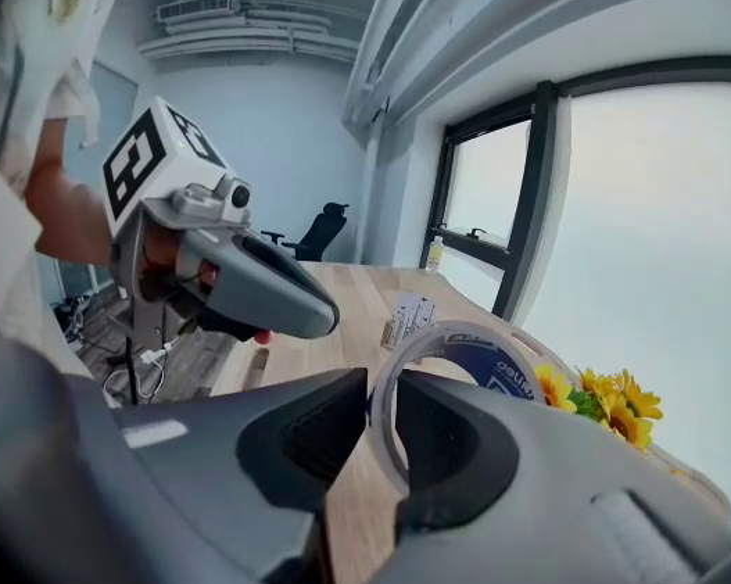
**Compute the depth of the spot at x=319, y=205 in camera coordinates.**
approximately 87.7 inches

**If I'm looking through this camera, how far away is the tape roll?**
approximately 4.5 inches

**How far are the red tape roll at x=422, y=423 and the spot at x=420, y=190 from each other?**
I can't tell, because I don't see any red tape roll.

